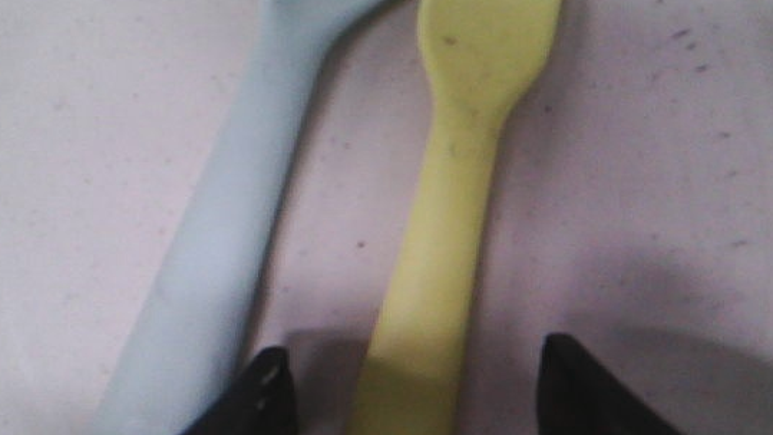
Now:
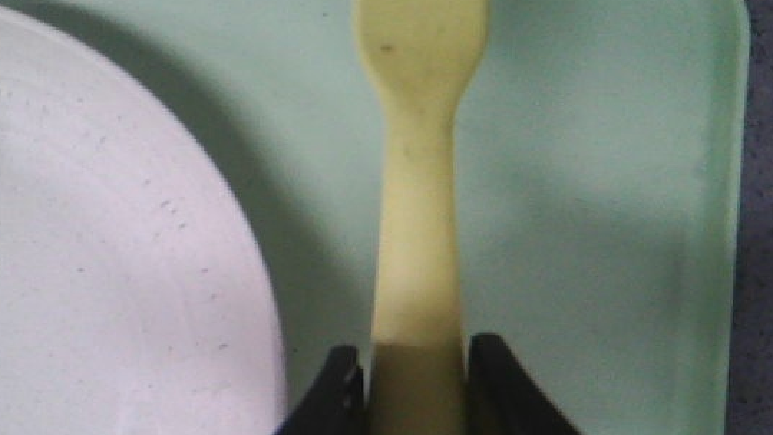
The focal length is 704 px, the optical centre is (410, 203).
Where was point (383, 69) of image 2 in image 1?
moved
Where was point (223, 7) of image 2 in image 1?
out of view
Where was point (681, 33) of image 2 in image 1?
out of view
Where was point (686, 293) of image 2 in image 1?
out of view
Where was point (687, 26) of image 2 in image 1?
out of view
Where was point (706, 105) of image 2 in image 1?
out of view
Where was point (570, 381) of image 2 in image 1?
out of view
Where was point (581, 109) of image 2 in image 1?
out of view
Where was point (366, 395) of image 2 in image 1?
on the gripper
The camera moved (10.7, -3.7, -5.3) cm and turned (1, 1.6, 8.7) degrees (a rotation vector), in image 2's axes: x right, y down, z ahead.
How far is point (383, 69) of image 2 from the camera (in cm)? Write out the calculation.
In image 1: it moved, so can't triangulate
Depth ≈ 12.9 cm
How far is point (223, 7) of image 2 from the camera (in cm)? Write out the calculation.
In image 1: out of view, so can't triangulate
Depth ≈ 20.1 cm
